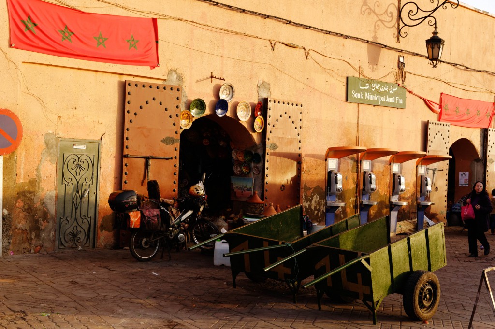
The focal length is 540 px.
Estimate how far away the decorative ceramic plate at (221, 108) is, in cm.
1013.3
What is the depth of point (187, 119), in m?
9.766
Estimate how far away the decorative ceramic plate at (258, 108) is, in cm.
1071.9
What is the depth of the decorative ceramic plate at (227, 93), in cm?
1026.6
